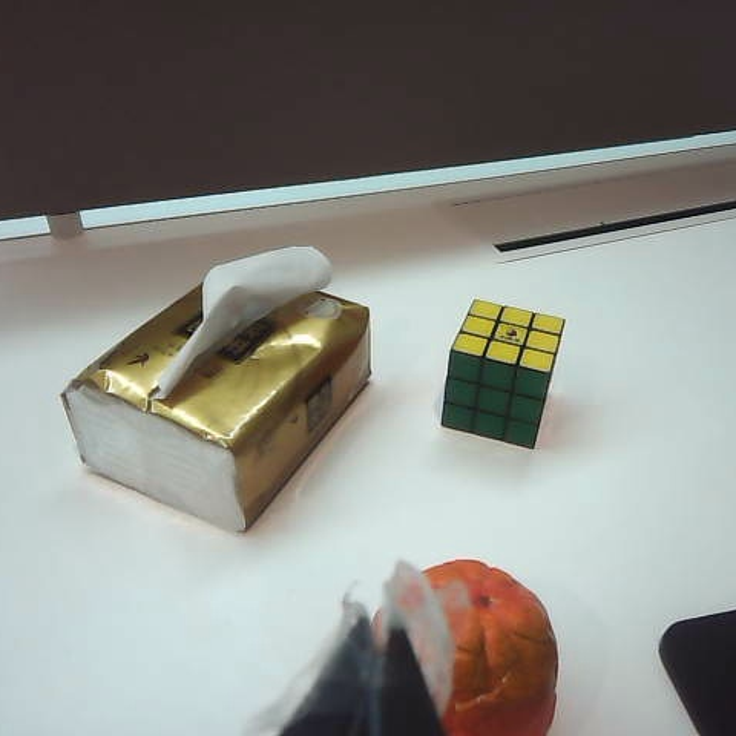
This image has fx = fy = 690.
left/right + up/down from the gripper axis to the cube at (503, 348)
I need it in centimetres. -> 4.0 centimetres right / 9.7 centimetres down
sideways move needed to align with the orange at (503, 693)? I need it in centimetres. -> 2.8 centimetres right
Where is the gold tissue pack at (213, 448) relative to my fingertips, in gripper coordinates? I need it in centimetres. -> 9.6 centimetres left / 10.3 centimetres down / 19.1 centimetres forward
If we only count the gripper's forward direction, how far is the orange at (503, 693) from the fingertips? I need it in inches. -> 3.3 inches
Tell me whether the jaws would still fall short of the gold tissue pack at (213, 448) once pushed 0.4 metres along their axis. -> No
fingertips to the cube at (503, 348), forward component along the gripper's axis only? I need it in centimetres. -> 27.8 centimetres
